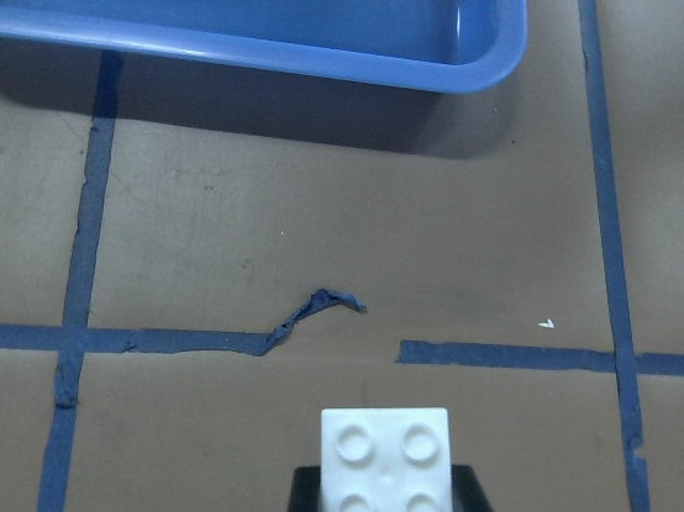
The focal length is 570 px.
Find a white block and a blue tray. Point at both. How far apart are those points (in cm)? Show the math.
White block: at (385, 457), depth ≈ 13.8 cm
Blue tray: at (443, 46), depth ≈ 28.9 cm
Gap across the image ≈ 17.0 cm
Depth gap = 28.9 - 13.8 = 15.1 cm
Distance = sqrt(gap across the image^2 + depth gap^2) = sqrt(17.0^2 + 15.1^2) = 22.7 cm
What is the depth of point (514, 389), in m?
0.249
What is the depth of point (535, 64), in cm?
29.4
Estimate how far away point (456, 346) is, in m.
0.251
